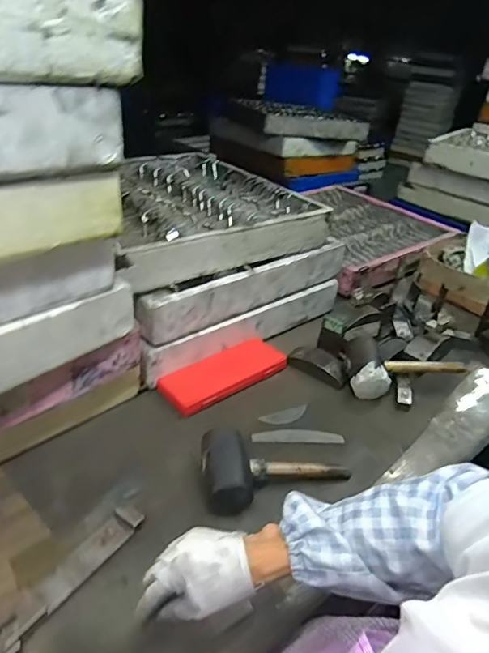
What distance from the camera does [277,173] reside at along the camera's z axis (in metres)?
2.217

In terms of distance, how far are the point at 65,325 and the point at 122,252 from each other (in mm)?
174

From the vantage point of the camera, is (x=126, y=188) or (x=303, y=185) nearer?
(x=126, y=188)

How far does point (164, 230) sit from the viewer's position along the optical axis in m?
0.885

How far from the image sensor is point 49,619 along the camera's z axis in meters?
0.517

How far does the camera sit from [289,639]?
1.845 feet

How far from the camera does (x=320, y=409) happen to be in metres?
0.850

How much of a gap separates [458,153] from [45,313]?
5.422 feet

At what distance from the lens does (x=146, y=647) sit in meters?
0.482

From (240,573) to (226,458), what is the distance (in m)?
0.221

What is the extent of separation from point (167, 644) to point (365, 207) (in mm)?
1548

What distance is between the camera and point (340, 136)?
2237 mm

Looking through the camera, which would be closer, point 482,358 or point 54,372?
point 54,372

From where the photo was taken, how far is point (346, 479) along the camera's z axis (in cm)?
74.6

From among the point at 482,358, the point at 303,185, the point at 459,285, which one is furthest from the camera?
the point at 303,185

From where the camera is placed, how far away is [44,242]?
21.13 inches

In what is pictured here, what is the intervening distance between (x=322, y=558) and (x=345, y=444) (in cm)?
39.1

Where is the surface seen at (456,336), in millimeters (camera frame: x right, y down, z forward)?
(503, 24, 1095)

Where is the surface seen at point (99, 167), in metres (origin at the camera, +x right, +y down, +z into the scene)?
(-0.168, -0.184, 0.534)

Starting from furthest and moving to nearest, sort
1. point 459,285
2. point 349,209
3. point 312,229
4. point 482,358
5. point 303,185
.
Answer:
point 303,185, point 349,209, point 459,285, point 482,358, point 312,229

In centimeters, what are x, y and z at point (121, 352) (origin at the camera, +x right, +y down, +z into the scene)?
(-19.9, 4.3, 74.4)

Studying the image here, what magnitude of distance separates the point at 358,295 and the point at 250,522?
624mm

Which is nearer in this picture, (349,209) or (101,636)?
(101,636)
